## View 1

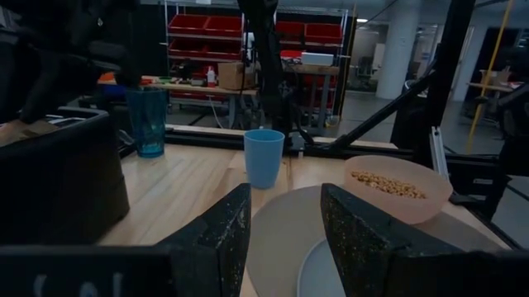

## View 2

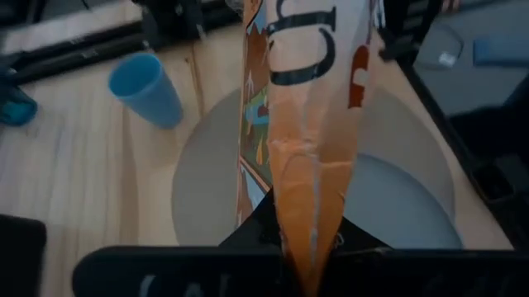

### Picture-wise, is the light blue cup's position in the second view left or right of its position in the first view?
Left

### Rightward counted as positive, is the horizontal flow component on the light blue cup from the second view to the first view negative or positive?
Positive

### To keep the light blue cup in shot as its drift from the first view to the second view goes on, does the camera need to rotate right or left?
Left

